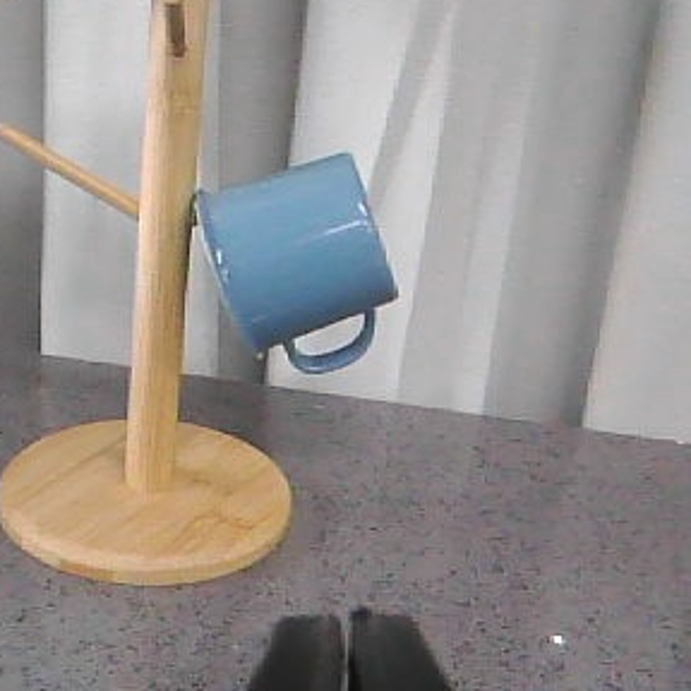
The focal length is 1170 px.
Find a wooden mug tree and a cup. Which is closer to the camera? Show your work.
Wooden mug tree: at (147, 497), depth ≈ 52.5 cm
Cup: at (291, 238), depth ≈ 46.5 cm
Comparison: 46.5 < 52.5
Closer: cup
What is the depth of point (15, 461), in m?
0.540
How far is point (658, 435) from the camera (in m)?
0.680
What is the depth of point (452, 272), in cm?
64.7
